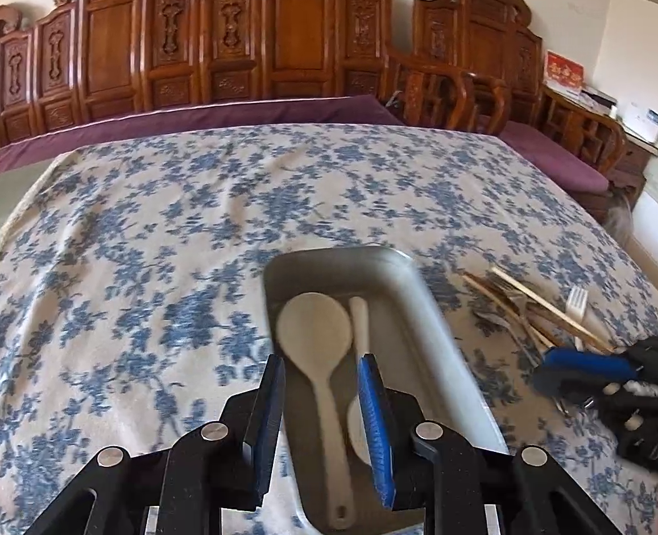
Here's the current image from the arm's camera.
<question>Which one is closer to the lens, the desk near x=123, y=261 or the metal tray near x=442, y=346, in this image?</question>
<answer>It's the metal tray.</answer>
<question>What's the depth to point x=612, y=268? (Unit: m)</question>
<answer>Its depth is about 0.409 metres.</answer>
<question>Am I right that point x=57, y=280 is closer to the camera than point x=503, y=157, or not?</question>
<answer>yes</answer>
